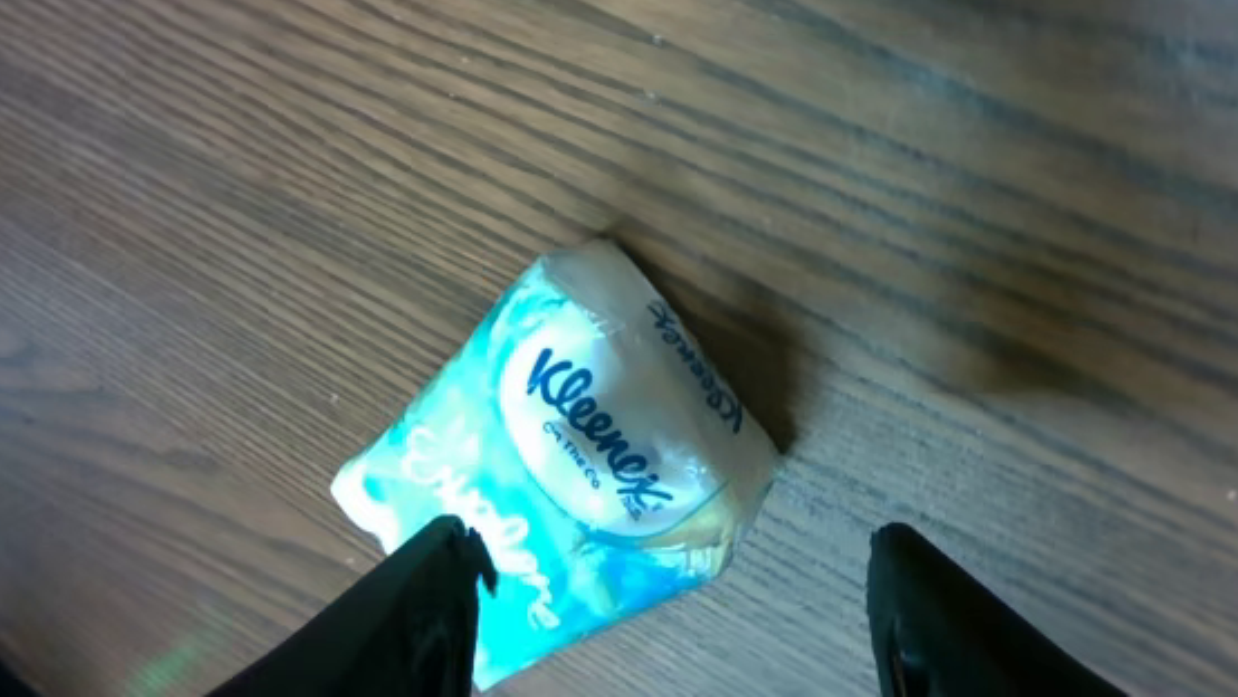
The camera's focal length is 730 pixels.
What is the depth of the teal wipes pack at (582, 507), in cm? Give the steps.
True size ≈ 5.1 cm
Opposite edges: (463, 352), (654, 602)
Apparent size = √((654 − 463)² + (602 − 352)²) = 315 px
Distance = focal length × true size / apparent size = 730 × 5.1 / 315 = 11.8 cm
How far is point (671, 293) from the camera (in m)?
0.128
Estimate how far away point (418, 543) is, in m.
0.082
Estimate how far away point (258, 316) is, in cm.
17.7
